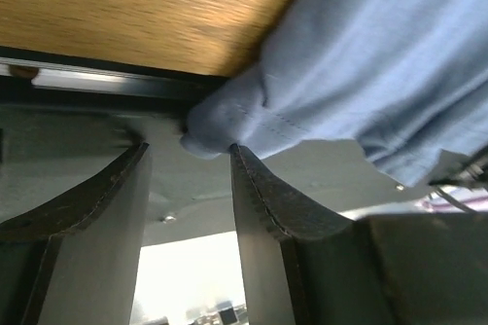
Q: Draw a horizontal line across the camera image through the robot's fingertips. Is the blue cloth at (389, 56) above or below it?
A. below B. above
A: B
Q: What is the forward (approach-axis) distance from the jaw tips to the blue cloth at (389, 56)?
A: 17mm
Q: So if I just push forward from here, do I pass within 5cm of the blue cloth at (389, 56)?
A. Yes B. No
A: B
